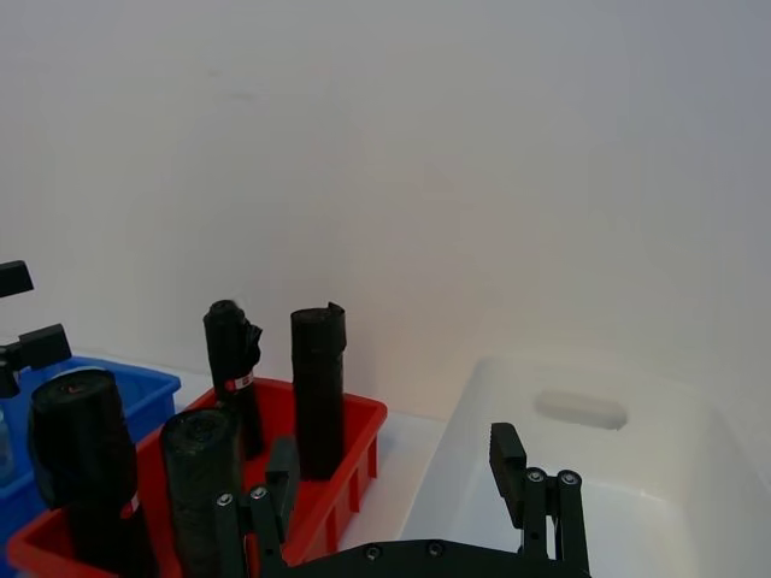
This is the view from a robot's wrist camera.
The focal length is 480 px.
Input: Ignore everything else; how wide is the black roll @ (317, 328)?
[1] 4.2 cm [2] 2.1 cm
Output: [1]
